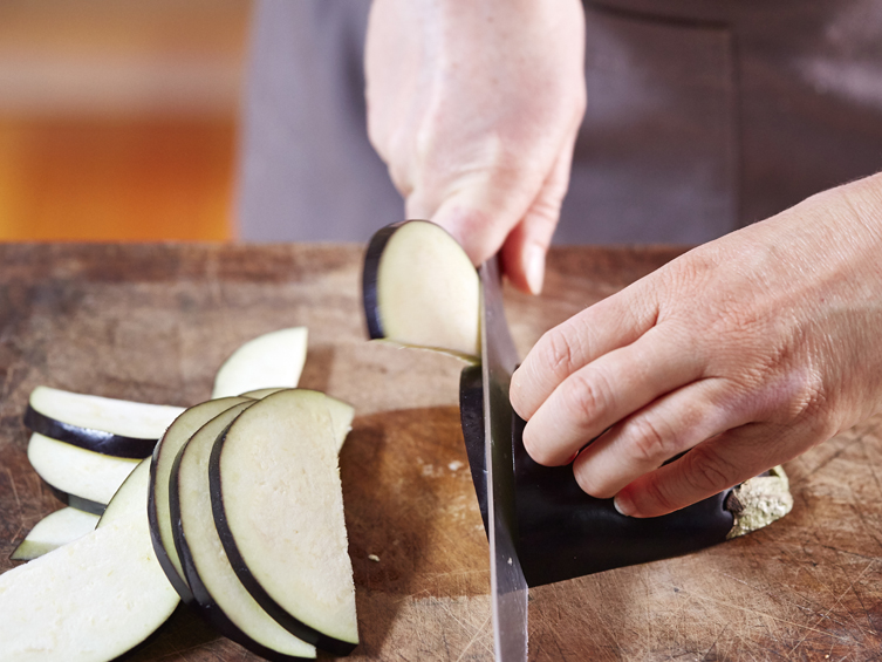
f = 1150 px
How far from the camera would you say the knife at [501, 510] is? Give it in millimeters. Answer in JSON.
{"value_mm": 345}
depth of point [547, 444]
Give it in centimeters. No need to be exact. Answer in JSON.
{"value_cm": 34}
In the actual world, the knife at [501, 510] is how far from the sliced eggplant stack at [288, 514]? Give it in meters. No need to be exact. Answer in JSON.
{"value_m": 0.06}
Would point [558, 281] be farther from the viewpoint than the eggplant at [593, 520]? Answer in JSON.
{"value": true}
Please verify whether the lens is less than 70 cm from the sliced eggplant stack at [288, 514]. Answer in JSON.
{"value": true}
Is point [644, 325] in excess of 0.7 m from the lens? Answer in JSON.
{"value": false}
